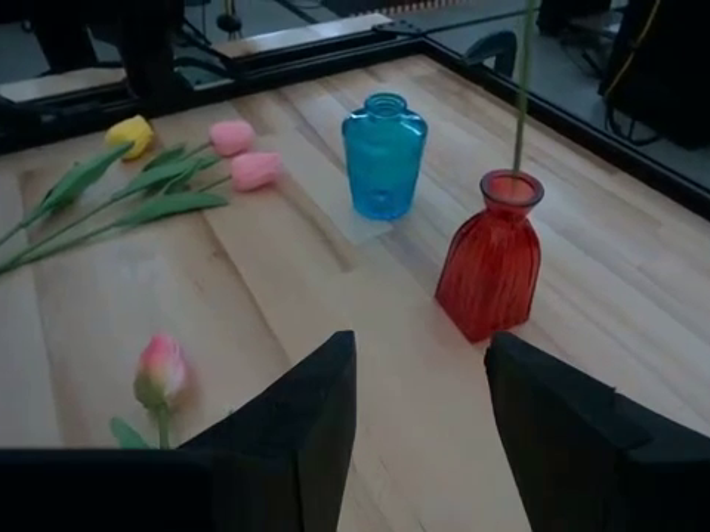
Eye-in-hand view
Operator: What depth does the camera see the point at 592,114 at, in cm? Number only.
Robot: 216
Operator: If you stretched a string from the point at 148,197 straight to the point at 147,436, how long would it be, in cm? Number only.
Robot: 24
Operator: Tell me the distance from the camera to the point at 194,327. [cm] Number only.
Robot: 34
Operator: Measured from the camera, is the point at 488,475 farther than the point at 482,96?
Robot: No
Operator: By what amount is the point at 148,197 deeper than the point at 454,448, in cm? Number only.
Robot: 17
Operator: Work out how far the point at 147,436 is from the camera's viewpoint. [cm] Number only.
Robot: 29
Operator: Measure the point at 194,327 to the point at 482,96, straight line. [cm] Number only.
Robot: 45
